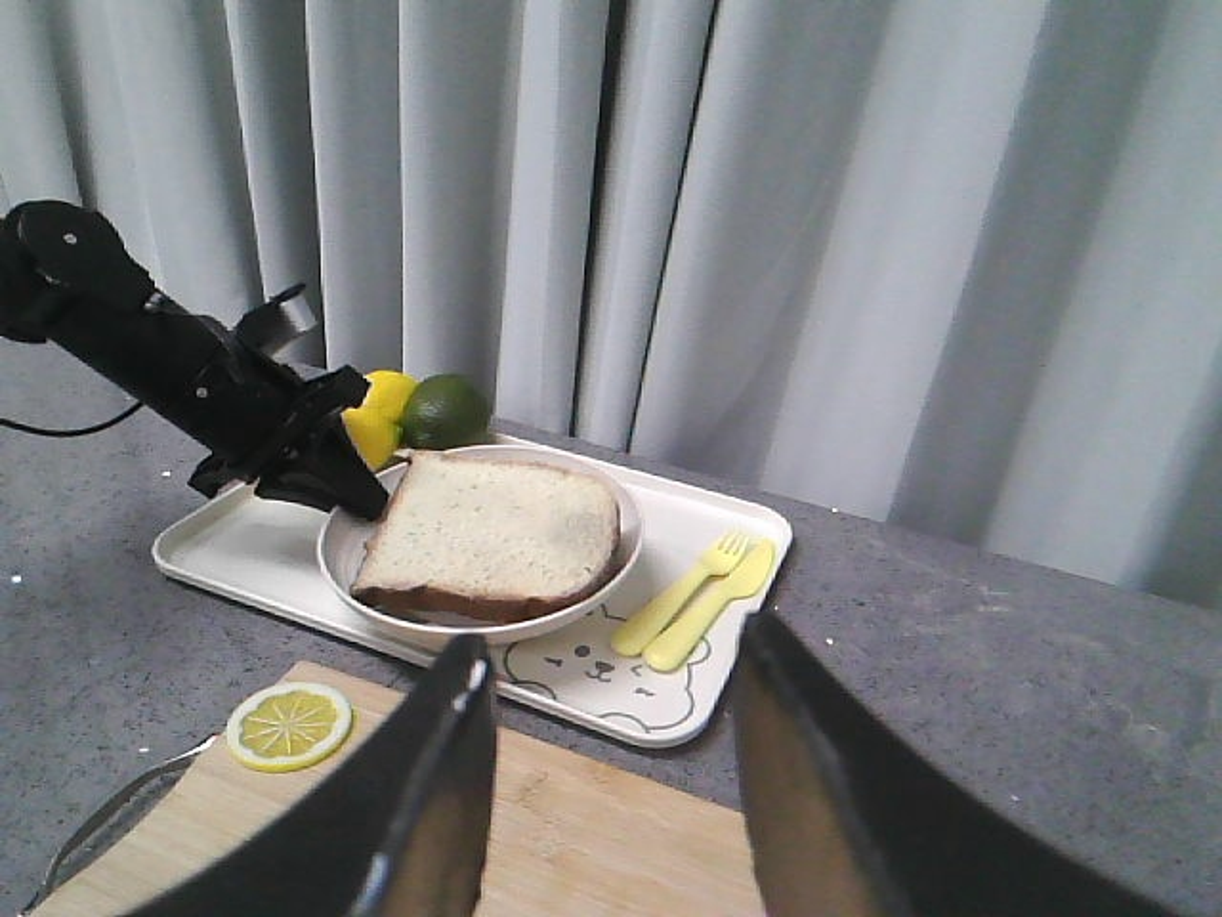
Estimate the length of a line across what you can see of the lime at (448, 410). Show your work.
True span ≈ 6.3 cm
Edges: (407, 410), (489, 410)
Span in the image = 489 - 407 = 82 px
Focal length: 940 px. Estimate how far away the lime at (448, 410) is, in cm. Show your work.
Depth = focal length × true span / span in the image = 940 × 6.3 / 82 = 72.2 cm
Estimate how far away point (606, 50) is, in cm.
68.4
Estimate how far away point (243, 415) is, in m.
0.54
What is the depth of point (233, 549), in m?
0.62
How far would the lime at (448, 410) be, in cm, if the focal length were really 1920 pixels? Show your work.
Depth = focal length × true span / span in the image = 1920 × 6.3 / 82 = 147.5 cm
